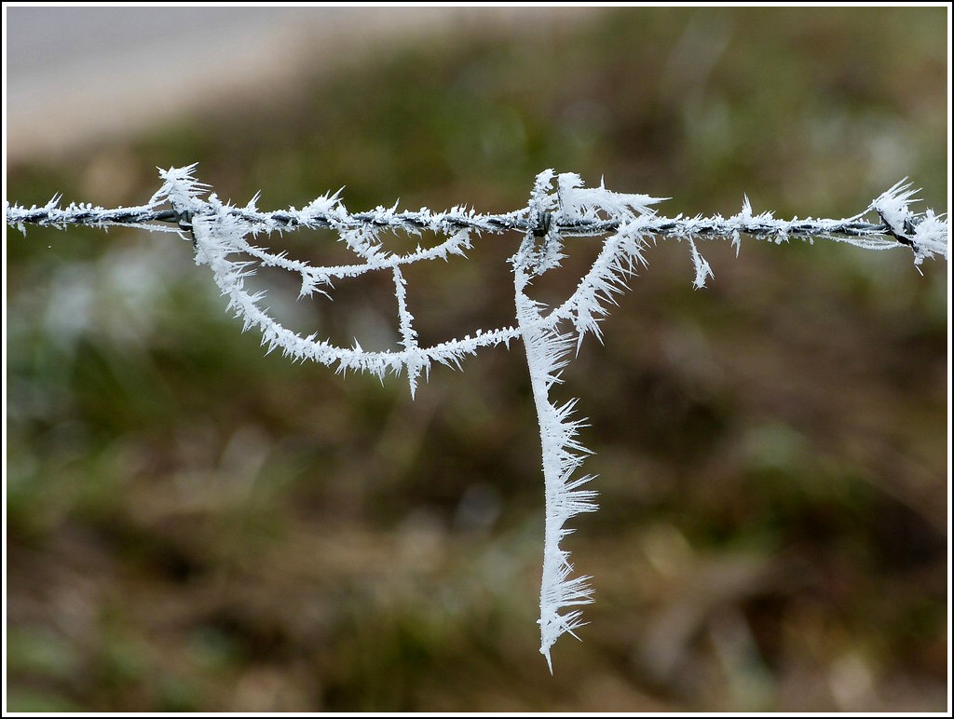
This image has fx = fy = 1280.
Depth to the frost-covered wire at pixel (526,265), please. about 37.3 centimeters
